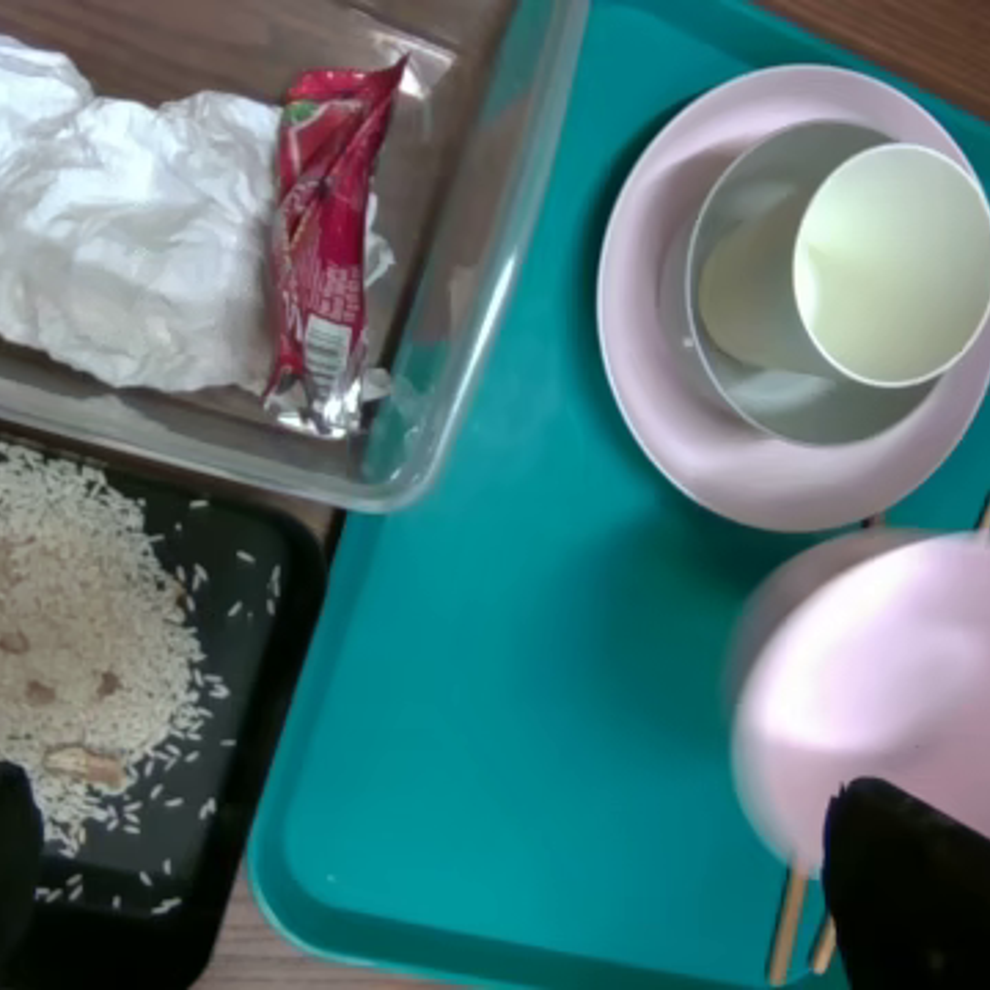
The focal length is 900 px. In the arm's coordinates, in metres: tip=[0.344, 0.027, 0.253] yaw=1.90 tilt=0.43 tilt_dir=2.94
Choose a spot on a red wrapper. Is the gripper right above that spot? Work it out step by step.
Red wrapper: at (339, 97)
Where the gripper would land: (283, 522)
Gap right in the picture ≈ 0.019 m
Gap up in the picture ≈ 0.154 m
Picture right, in the arm's axes = (cos(yaw), sin(yaw)) = (cos(1.90), sin(1.90)) = (-0.323, 0.946)
Picture up, in the arm's axes = (-sin(yaw), cos(yaw)) = (-0.946, -0.323)
Move = gap right · picture right + gap up · picture up = 0.019 · (-0.323, 0.946) + 0.154 · (-0.946, -0.323) = (-0.152, -0.032) m
Goal = tip + move = (0.344, 0.027) + (-0.152, -0.032) = (0.192, -0.005) m
Distance to move = √((-0.152)² + (-0.032)²) = 0.155 m
Lined up (within 0.02 m)? 0.155 ≥ 0.02, so no
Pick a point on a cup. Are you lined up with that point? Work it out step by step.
Cup: at (848, 284)
Where the gripper would land: (283, 522)
Gap right in the picture ≈ 0.174 m
Gap up in the picture ≈ 0.085 m
Picture right, in the arm's axes = (cos(yaw), sin(yaw)) = (cos(1.90), sin(1.90)) = (-0.323, 0.946)
Picture up, in the arm's axes = (-sin(yaw), cos(yaw)) = (-0.946, -0.323)
Move = gap right · picture right + gap up · picture up = 0.174 · (-0.323, 0.946) + 0.085 · (-0.946, -0.323) = (-0.137, 0.137) m
Goal = tip + move = (0.344, 0.027) + (-0.137, 0.137) = (0.207, 0.164) m
Distance to move = √((-0.137)² + 0.137²) = 0.194 m
Lined up (within 0.02 m)? 0.194 ≥ 0.02, so no
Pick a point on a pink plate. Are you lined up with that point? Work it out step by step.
Pink plate: at (785, 485)
Where the gripper would land: (283, 522)
Gap right in the picture ≈ 0.212 m
Gap up in the picture ≈ 0.013 m
Picture right, in the arm's axes = (cos(yaw), sin(yaw)) = (cos(1.90), sin(1.90)) = (-0.323, 0.946)
Picture up, in the arm's axes = (-sin(yaw), cos(yaw)) = (-0.946, -0.323)
Move = gap right · picture right + gap up · picture up = 0.212 · (-0.323, 0.946) + 0.013 · (-0.946, -0.323) = (-0.081, 0.196) m
Goal = tip + move = (0.344, 0.027) + (-0.081, 0.196) = (0.263, 0.223) m
Distance to move = √((-0.081)² + 0.196²) = 0.212 m
Lined up (within 0.02 m)? 0.212 ≥ 0.02, so no
